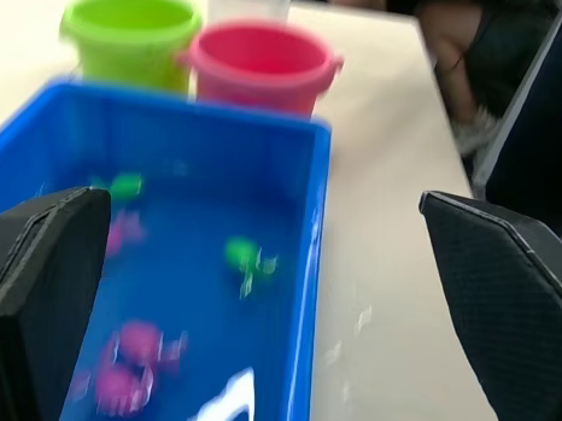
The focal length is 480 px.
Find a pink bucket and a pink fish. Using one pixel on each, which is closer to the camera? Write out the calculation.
Pink bucket: at (287, 82), depth: about 34.4 cm
Pink fish: at (127, 229), depth: about 31.1 cm
Depths: 31.1 < 34.4
Closer to the camera: pink fish
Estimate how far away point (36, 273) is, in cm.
6.4
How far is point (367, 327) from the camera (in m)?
0.28
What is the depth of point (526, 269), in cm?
6.7
